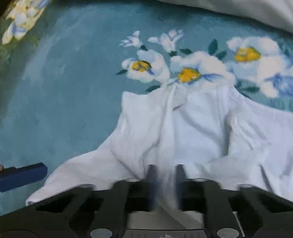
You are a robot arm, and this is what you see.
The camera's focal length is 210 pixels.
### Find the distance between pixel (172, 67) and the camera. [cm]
Estimated at 25.9 cm.

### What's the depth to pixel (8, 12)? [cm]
I'd say 48.9 cm.

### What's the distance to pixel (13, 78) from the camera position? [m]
That's 0.375 m.

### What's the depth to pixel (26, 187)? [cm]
Estimated at 28.7 cm.

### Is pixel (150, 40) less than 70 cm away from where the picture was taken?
yes

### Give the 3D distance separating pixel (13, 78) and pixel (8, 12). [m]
The distance is about 0.301 m.

